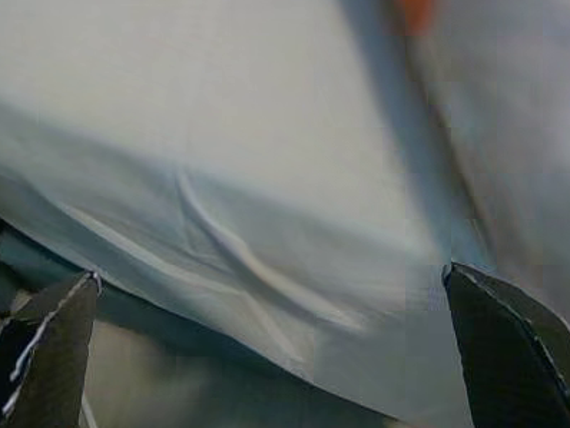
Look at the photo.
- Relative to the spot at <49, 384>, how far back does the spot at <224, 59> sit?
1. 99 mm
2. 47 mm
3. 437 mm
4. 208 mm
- 4
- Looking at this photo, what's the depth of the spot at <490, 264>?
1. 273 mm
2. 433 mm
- 1
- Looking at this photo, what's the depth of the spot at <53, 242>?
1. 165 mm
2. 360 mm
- 2
